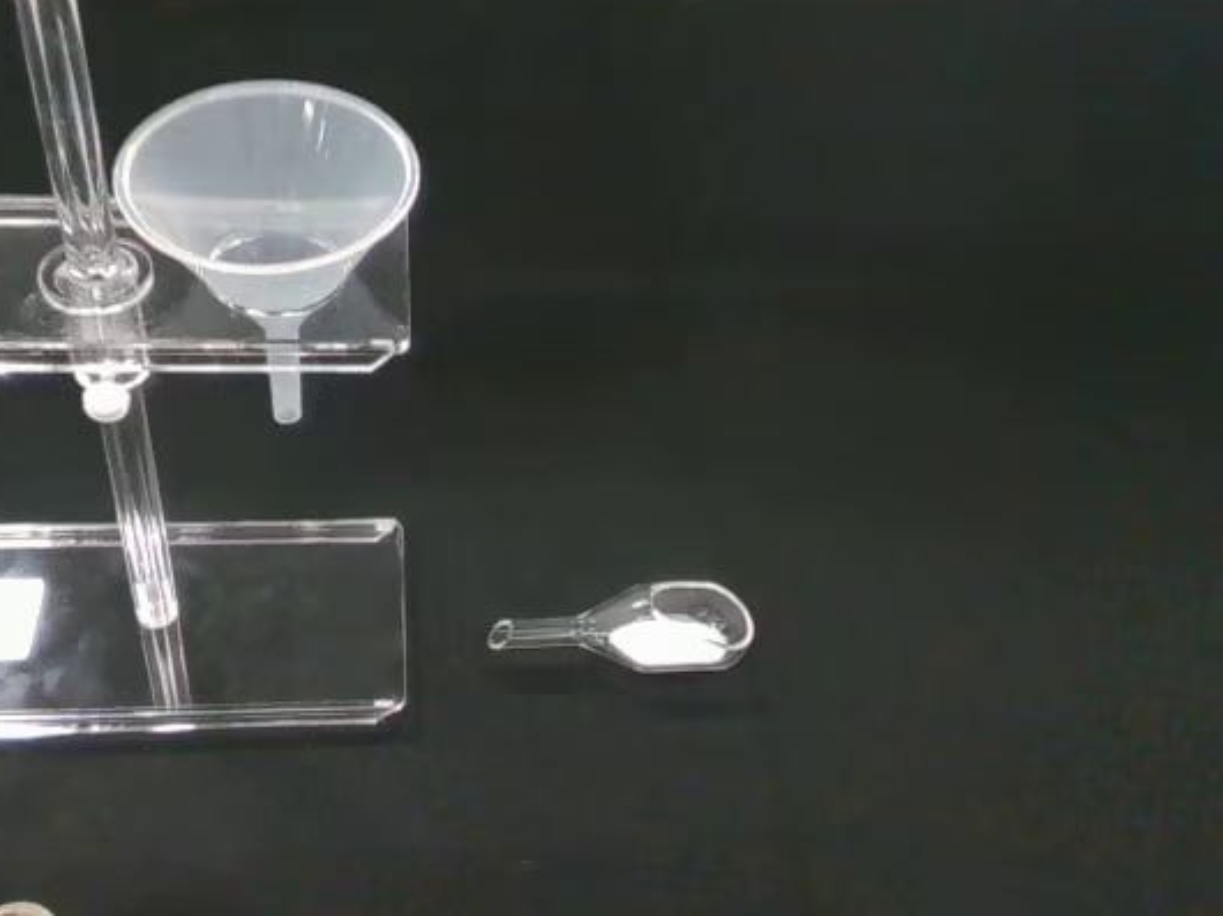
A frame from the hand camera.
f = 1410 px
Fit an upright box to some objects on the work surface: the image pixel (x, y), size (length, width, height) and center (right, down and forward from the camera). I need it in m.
1. clear scoop: [668, 626], [0.104, 0.030, 0.021], [0.005, 0.071, 0.574] m

